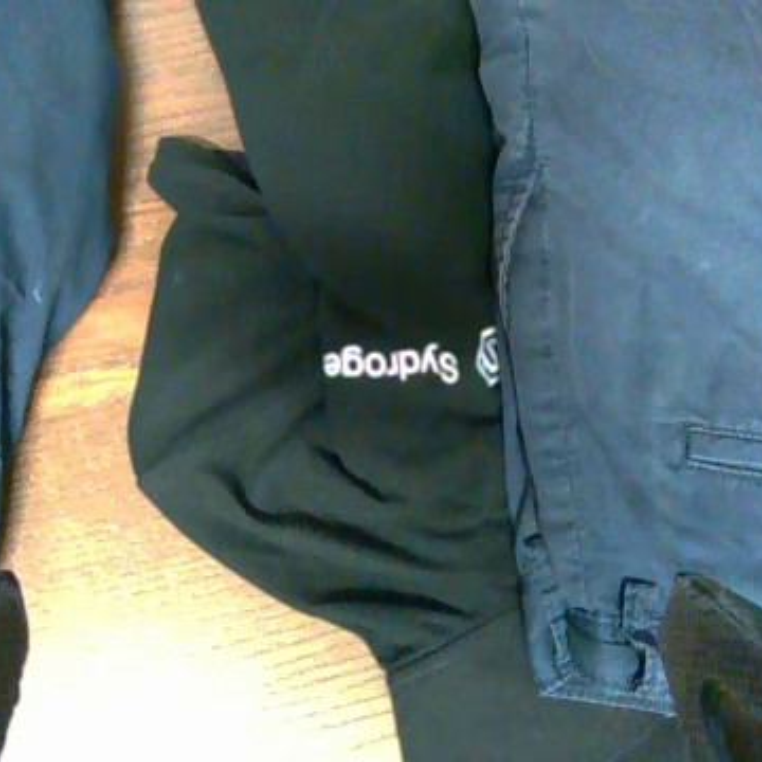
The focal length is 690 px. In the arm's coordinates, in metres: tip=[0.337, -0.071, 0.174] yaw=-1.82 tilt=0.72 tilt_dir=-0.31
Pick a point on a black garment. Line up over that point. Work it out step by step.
Black garment: at (348, 382)
Going straight down, the gripper lands at: (318, 599)
Error right in the image ≈ 0.010 m
Error up in the image ≈ 0.079 m
Image right, in the arm's axes = (cos(yaw), sin(yaw)) = (cos(-1.82), sin(-1.82)) = (-0.247, -0.969)
Image up, in the arm's axes = (-sin(yaw), cos(yaw)) = (0.969, -0.247)
Move = error right × image right + error up × image up = 0.010 × (-0.247, -0.969) + 0.079 × (0.969, -0.247) = (0.074, -0.029) m
New position = tip + move = (0.337, -0.071) + (0.074, -0.029) = (0.411, -0.100) m
Length of the move = √(0.074² + (-0.029)²) = 0.079 m
Lined up already (within 0.02 m)? 0.079 ≥ 0.02, so no
